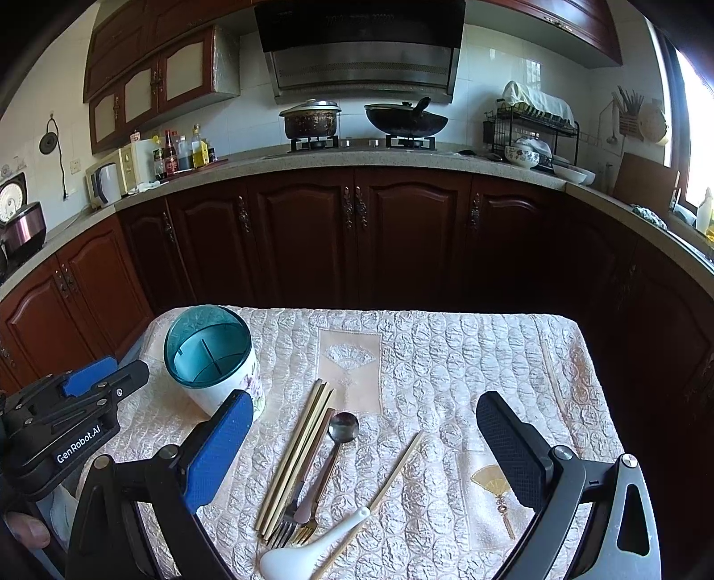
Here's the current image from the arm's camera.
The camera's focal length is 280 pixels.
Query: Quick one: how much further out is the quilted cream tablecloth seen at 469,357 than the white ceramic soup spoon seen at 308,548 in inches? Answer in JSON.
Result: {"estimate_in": 7.8}
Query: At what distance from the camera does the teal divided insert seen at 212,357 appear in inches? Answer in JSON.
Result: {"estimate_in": 13.4}
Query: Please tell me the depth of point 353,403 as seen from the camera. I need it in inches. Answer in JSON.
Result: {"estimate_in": 14.9}
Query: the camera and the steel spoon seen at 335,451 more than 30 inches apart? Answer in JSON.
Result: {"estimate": false}
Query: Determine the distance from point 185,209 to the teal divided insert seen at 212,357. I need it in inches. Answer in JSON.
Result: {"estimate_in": 35.8}
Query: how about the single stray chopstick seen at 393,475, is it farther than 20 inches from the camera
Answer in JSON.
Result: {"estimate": false}
